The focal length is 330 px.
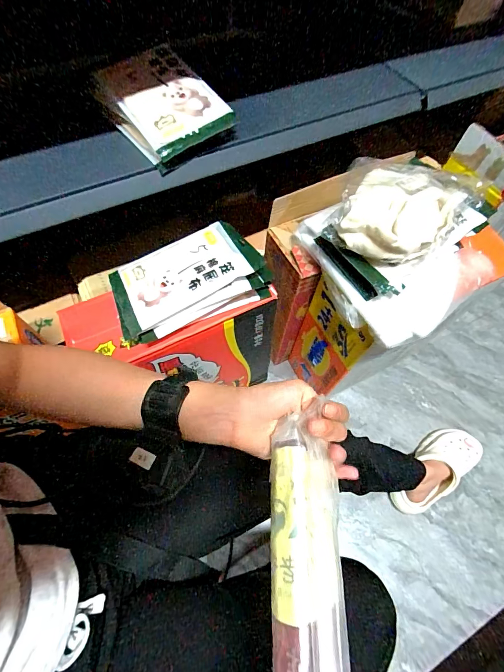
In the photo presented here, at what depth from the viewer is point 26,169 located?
53.4 centimetres

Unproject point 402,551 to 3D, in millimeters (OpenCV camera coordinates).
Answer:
(344, 493, 730)

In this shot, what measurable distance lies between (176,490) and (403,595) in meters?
0.632

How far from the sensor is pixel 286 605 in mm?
208

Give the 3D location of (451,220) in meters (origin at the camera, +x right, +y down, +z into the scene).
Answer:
(0.279, -0.161, 0.455)

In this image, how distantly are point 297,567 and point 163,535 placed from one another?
0.800ft

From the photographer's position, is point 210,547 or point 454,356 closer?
point 210,547

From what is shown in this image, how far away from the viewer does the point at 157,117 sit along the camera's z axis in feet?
1.616

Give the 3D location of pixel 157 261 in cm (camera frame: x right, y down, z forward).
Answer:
(-15.0, -11.7, 52.6)

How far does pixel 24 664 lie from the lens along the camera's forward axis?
248 mm

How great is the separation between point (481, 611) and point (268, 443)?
808mm

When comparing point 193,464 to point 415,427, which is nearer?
point 193,464

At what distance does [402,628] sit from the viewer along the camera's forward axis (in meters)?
0.671

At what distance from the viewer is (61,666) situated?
10.72 inches

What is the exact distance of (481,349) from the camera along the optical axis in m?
0.966

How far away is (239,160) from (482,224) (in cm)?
38.7

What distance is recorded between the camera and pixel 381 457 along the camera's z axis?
61.1 cm

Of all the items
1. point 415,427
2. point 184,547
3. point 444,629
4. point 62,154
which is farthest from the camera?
point 415,427

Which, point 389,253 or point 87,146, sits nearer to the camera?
point 389,253

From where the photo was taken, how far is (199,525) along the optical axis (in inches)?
16.70

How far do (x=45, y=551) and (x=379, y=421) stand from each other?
78.0 centimetres

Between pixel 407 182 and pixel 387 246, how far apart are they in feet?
0.331

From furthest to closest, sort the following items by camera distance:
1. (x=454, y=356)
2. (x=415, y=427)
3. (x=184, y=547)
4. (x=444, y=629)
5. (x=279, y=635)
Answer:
1. (x=454, y=356)
2. (x=415, y=427)
3. (x=444, y=629)
4. (x=184, y=547)
5. (x=279, y=635)
